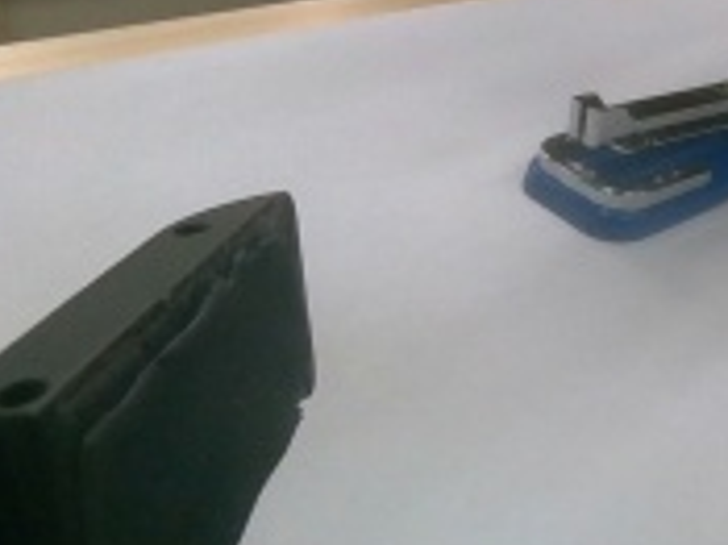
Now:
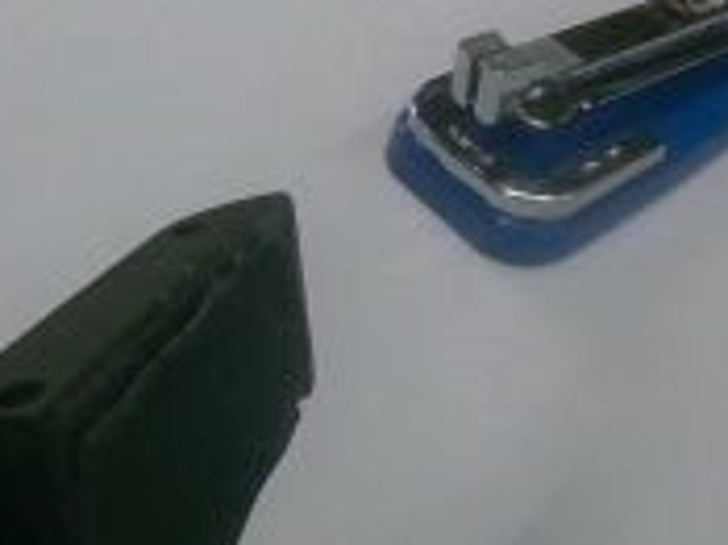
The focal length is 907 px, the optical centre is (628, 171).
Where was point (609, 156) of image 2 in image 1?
[672, 175]
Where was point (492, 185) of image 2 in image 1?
[595, 186]
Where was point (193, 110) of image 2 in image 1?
[396, 161]
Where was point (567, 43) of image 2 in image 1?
[642, 107]
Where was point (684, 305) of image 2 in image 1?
[725, 265]
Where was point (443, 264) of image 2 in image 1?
[562, 239]
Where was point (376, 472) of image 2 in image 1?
[525, 332]
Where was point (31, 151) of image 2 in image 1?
[301, 180]
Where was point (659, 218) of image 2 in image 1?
[708, 221]
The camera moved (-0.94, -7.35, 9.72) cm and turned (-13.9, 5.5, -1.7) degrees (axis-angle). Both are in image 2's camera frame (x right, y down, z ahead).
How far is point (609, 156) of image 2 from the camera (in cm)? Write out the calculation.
In image 1: (672, 175)
Lens distortion: small
Corrected for the turn = (672, 175) rotated by (13.9, -5.5, 1.7) degrees = (588, -49)
Shift in y = -49 - 156 = -205 px
Pixels from centre = -49 - 171 = -220 px
Depth = (focal length * move down - pixels from centre * move ahead) / shift = (907 * (-7.35) - (-220) * 9.72) / (-205) = (-6666.45 - (-2138.4)) / (-205) = -4528.05 / (-205) = 22.1 cm
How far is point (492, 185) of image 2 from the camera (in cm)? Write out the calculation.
In image 1: (595, 186)
Lens distortion: small
Corrected for the turn = (595, 186) rotated by (13.9, -5.5, 1.7) degrees = (508, -41)
Shift in y = -41 - 185 = -226 px
Pixels from centre = -41 - 171 = -212 px
Depth = (focal length * move down - pixels from centre * move ahead) / shift = (907 * (-7.35) - (-212) * 9.72) / (-226) = (-6666.45 - (-2060.64)) / (-226) = -4605.81 / (-226) = 20.4 cm
